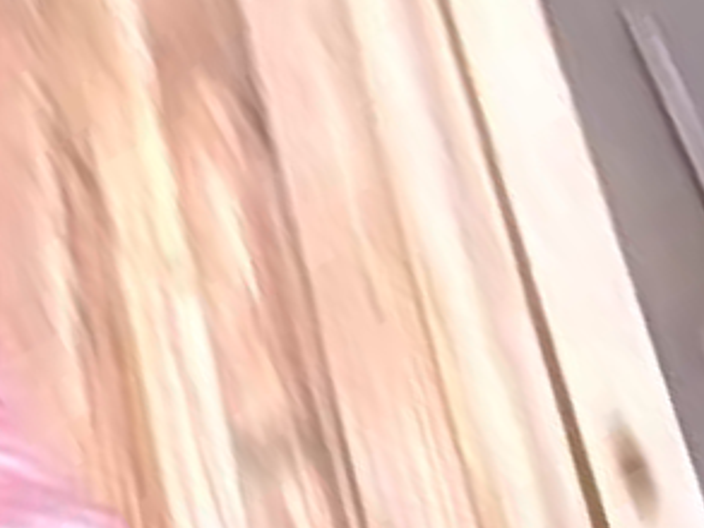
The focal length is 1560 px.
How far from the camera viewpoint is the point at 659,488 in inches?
24.21

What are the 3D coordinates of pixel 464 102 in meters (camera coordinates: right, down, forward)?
(0.046, -0.068, 0.667)

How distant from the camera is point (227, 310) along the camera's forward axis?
608 mm

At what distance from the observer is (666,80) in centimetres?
246.5

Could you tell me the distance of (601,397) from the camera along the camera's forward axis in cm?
63.2

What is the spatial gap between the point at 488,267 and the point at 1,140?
21.9 cm

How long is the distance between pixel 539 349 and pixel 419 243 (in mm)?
61

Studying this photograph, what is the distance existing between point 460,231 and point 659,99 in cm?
190.6

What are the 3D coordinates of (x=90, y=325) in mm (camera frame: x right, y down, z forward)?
(-84, 20, 501)

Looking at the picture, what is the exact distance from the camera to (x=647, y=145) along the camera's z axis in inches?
96.28

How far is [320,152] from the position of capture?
2.106 ft

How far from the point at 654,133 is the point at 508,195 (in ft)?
6.10

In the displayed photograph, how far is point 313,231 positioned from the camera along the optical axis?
0.63m

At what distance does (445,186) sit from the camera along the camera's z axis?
2.140ft

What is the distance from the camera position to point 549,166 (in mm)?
681

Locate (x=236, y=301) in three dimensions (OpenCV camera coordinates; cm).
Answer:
(-4.5, 1.5, 61.0)

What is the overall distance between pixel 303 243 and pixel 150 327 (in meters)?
0.08
